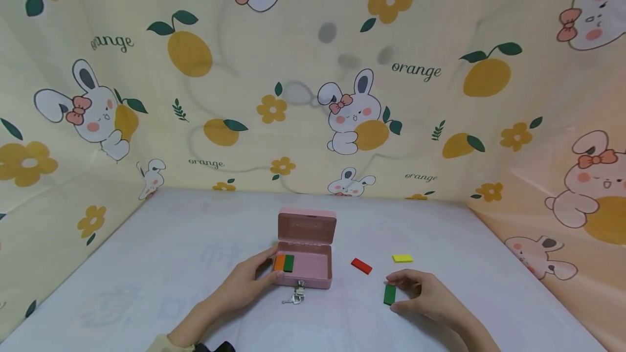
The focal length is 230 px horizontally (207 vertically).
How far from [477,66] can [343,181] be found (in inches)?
16.91

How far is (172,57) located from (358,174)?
1.762 feet

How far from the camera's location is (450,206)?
748mm

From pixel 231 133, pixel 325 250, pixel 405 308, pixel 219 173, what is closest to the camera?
pixel 405 308

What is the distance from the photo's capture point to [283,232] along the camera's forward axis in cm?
54.6

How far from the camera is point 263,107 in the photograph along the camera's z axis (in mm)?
542

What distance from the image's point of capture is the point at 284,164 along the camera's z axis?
66.6 cm

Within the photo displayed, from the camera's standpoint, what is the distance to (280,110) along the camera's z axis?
21.57 inches

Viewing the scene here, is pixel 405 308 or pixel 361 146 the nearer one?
pixel 405 308

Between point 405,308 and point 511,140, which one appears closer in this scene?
point 405,308

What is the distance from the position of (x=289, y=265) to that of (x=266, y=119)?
0.378 meters

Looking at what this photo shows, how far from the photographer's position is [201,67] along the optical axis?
468mm

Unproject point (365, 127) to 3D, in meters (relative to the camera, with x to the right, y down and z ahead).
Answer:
(0.142, -0.133, 0.576)

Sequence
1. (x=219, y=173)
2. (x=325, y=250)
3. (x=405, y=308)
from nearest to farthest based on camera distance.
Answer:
(x=405, y=308)
(x=325, y=250)
(x=219, y=173)

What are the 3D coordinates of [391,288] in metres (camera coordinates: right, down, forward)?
(0.171, 0.256, 0.479)

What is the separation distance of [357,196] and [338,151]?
21.8cm

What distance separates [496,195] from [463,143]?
201mm

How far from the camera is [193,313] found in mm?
363

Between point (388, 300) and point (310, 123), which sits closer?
point (388, 300)

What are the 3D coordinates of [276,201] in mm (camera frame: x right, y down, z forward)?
(-97, 87, 726)

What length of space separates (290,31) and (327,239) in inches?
18.73

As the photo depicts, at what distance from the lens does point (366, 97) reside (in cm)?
52.4

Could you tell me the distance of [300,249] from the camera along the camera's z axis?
534 millimetres
